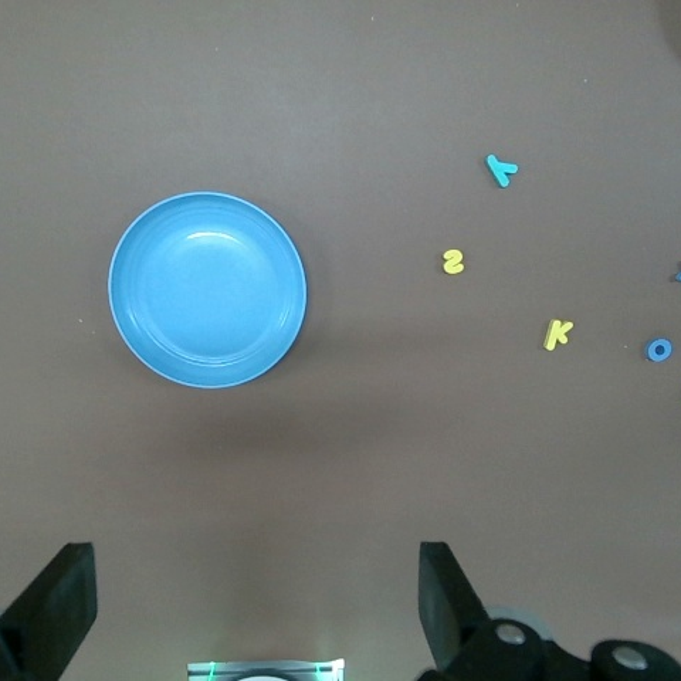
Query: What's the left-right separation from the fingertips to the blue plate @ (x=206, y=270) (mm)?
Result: Left by 80mm.
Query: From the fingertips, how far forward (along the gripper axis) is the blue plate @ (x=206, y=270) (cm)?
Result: 40.9cm.
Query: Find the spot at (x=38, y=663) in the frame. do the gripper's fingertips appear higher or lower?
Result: Higher.
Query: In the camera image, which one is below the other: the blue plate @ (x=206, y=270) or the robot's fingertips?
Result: The robot's fingertips.
